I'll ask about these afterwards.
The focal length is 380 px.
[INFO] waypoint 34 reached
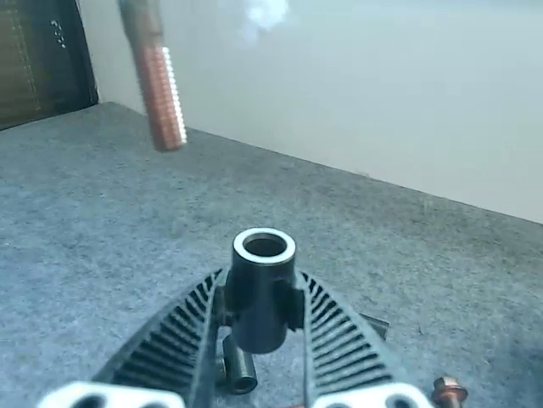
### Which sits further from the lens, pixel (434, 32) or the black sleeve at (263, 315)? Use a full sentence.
Seen from the camera, of the black sleeve at (263, 315) and pixel (434, 32) the further one is pixel (434, 32).

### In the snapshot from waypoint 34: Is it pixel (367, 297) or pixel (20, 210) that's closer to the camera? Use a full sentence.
Out of pixel (367, 297) and pixel (20, 210), closest to the camera is pixel (367, 297).

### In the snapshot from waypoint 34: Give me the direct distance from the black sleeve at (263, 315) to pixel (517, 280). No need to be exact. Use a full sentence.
The estimated distance from pixel (517, 280) to the black sleeve at (263, 315) is 12 inches.

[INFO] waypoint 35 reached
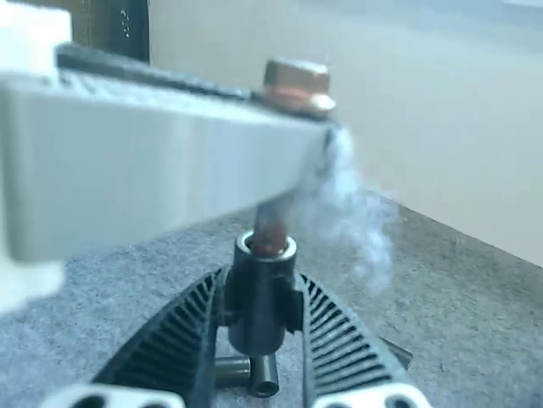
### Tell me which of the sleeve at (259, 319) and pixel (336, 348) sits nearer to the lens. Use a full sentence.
Of the two, the sleeve at (259, 319) and pixel (336, 348), the one nearest the camera is pixel (336, 348).

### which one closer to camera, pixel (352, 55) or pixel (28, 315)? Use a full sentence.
Between pixel (352, 55) and pixel (28, 315), the one closer to the camera is pixel (28, 315).

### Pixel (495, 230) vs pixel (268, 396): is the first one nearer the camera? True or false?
false

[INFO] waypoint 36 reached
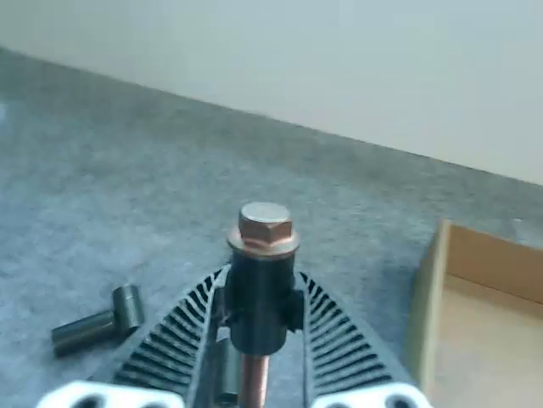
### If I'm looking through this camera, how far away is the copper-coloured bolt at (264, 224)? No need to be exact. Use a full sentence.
The estimated depth of the copper-coloured bolt at (264, 224) from the camera is 4 inches.

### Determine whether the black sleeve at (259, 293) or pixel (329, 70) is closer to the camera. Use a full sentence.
Between the black sleeve at (259, 293) and pixel (329, 70), the lens is nearest to the black sleeve at (259, 293).

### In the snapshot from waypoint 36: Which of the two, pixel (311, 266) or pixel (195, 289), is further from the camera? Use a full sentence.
Between pixel (311, 266) and pixel (195, 289), the one lying at greater depth is pixel (311, 266).

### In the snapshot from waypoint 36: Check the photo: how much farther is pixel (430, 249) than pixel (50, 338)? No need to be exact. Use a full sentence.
The camera's distance to pixel (430, 249) is greater than its distance to pixel (50, 338) by 2 inches.

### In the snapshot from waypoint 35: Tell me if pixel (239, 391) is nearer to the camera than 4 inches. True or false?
false

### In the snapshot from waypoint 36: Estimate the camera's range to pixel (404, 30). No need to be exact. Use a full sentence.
The depth at pixel (404, 30) is 15 inches.

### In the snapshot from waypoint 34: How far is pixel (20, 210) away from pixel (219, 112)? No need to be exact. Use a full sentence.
The distance from pixel (20, 210) to pixel (219, 112) is 12 inches.

